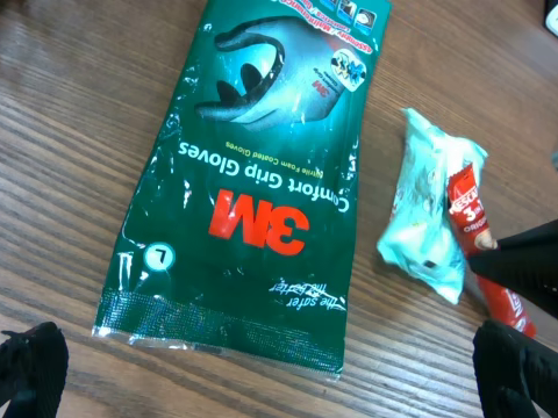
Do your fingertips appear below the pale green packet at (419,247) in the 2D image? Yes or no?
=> Yes.
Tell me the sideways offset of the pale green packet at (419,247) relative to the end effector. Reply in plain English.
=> I need to move sideways to line up with the pale green packet at (419,247), and the move is 9.3 centimetres to the right.
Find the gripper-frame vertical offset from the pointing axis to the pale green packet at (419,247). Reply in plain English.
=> The up/down offset of the pale green packet at (419,247) from the tool axis, in the gripper's frame, is 5.9 centimetres down.
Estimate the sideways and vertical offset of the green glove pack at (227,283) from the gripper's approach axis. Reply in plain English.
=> In the end effector's frame, pointing the fingers straight at the green glove pack at (227,283) calls for a shift of 2.8 centimetres to the left and 5.7 centimetres down.
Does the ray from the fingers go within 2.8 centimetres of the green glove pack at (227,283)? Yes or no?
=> no
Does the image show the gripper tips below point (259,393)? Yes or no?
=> No.
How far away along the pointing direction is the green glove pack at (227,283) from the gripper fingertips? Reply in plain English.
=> The gripper's remaining advance to be level with the green glove pack at (227,283) is 10.0 centimetres.
